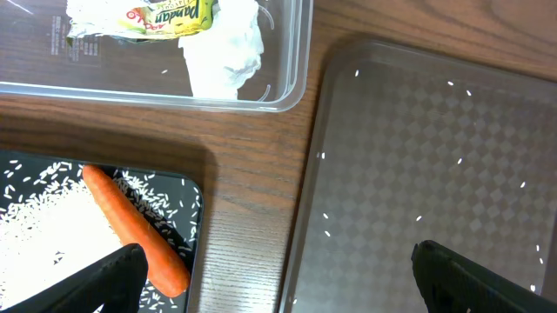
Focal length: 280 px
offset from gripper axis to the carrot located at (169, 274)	9.7 centimeters to the left; 12.8 centimeters down
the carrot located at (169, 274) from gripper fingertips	19.2 centimeters
